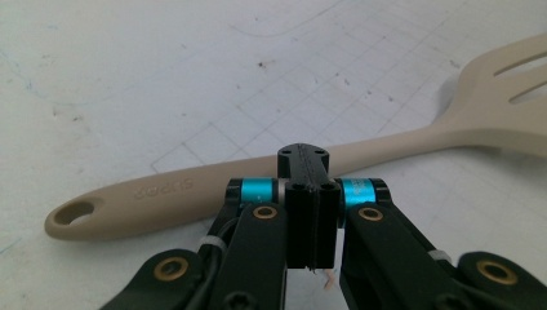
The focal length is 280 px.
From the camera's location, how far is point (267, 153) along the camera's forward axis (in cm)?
15.0

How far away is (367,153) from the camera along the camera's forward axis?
147 mm

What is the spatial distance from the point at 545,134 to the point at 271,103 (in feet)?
0.465

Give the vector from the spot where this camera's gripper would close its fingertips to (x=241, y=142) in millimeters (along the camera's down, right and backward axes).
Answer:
(-14, -27, -39)

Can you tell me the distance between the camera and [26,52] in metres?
0.183

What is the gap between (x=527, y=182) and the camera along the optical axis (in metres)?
0.151

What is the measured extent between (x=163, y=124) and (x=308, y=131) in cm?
8.2

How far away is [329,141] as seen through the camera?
0.157m

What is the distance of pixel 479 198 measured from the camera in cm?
14.3

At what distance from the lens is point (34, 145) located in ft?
0.466

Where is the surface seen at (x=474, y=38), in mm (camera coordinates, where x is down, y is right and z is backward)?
(-99, 169, -234)

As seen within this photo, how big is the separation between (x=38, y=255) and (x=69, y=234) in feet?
0.057

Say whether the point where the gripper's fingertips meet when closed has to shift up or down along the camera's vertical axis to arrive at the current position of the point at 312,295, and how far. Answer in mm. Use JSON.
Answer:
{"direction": "down", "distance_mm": 48}

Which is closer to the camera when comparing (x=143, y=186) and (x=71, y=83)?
(x=143, y=186)

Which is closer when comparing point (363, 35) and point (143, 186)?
point (143, 186)

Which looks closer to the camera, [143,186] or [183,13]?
[143,186]

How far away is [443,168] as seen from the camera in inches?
6.00

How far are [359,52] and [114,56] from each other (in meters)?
0.173

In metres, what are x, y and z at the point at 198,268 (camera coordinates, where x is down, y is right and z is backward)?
(0.022, -0.015, -0.054)

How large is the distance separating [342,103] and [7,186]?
17.9 cm

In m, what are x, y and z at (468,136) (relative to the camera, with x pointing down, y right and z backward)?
(-0.010, 0.109, -0.155)

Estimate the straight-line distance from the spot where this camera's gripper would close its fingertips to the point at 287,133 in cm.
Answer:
4.9

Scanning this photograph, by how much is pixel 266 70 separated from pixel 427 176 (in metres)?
0.118

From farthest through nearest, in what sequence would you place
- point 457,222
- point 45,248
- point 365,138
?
point 365,138 → point 457,222 → point 45,248

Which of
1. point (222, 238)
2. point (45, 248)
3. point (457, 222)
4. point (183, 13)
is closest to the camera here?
point (222, 238)

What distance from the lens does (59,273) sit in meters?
0.109

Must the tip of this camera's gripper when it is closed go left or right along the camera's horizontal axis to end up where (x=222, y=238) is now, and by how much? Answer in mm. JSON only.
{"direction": "left", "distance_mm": 22}
